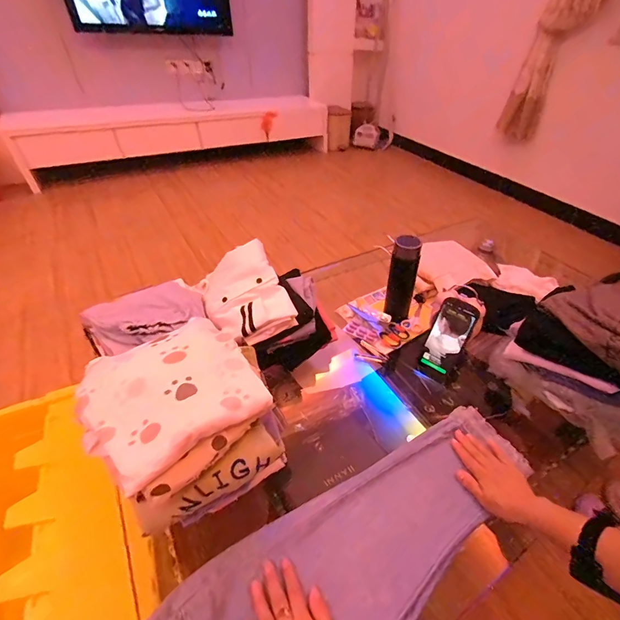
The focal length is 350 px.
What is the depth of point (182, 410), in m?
0.415
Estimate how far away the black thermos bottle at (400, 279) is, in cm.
82.5
